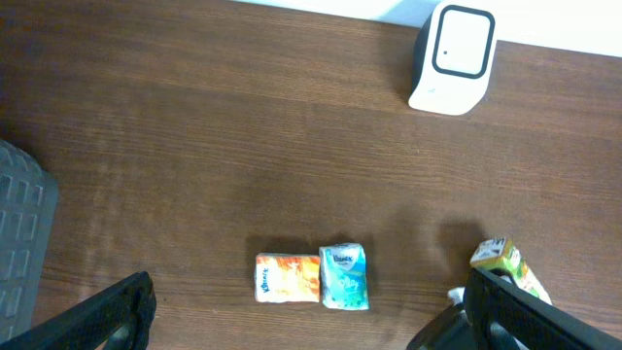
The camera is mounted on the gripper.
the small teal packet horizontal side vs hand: Right
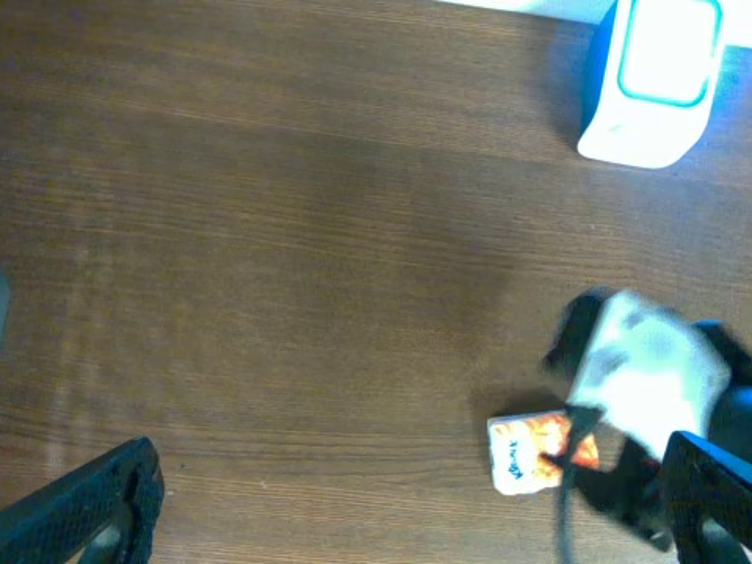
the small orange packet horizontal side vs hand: Right
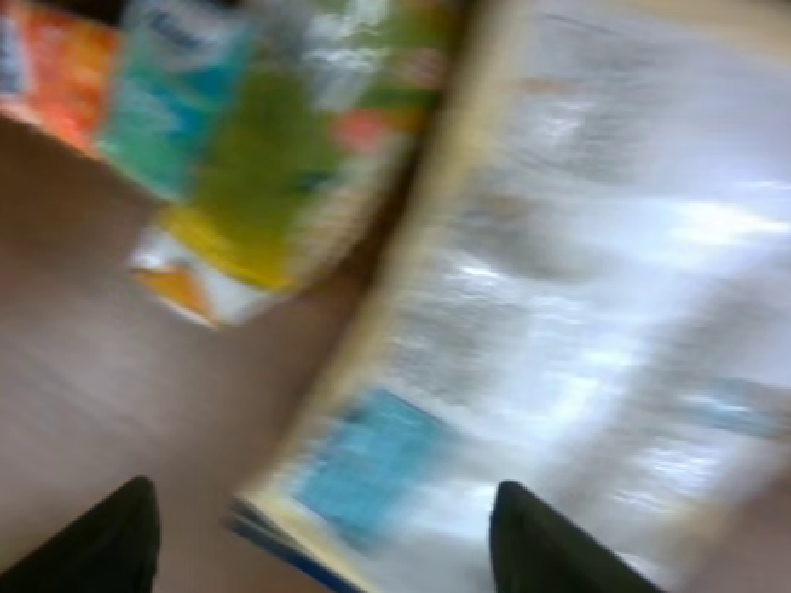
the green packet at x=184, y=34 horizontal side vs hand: Left
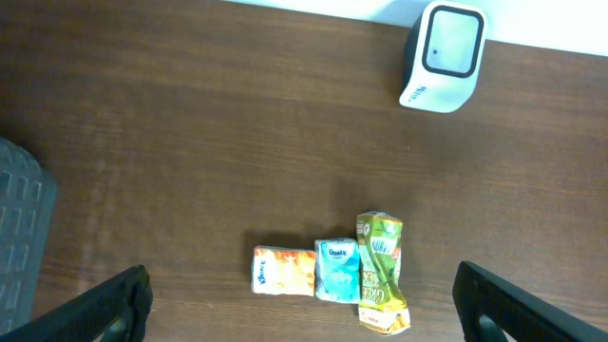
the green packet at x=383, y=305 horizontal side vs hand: Right
